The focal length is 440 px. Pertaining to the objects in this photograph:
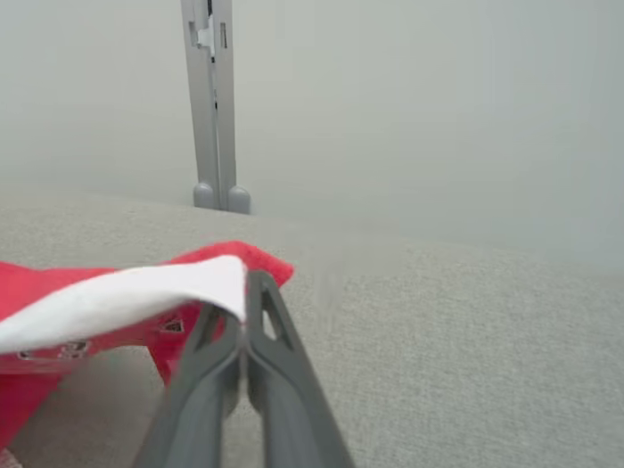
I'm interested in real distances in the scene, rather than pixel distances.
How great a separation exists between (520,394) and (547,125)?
1.662ft

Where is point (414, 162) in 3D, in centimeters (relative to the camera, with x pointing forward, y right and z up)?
(72.3, 15.3, 10.8)

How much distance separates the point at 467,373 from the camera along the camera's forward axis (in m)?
0.282

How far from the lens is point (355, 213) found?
0.783 meters

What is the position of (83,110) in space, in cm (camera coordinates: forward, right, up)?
(75.2, -41.5, 22.9)

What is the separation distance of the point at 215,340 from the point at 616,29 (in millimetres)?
702

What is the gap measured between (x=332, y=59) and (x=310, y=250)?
1.247ft

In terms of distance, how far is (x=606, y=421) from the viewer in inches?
10.46

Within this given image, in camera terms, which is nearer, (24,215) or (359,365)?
(359,365)

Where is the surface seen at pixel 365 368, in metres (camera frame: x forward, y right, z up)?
(0.274, 0.031, -0.082)

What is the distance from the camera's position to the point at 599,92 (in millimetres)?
643

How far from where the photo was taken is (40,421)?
21.3 centimetres

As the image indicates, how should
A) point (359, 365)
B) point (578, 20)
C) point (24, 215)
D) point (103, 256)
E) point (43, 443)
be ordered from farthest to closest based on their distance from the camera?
point (578, 20) → point (24, 215) → point (103, 256) → point (359, 365) → point (43, 443)

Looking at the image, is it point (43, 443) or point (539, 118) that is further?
point (539, 118)

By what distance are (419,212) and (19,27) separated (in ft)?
2.474

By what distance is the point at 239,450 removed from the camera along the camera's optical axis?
211 millimetres

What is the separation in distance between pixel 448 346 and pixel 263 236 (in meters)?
0.179

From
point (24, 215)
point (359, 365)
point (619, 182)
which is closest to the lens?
point (359, 365)

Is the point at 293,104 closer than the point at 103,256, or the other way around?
the point at 103,256

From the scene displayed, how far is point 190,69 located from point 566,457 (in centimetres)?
66.9

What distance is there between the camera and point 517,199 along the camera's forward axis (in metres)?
0.731

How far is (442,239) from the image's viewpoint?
0.783 m

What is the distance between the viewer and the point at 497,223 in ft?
2.480
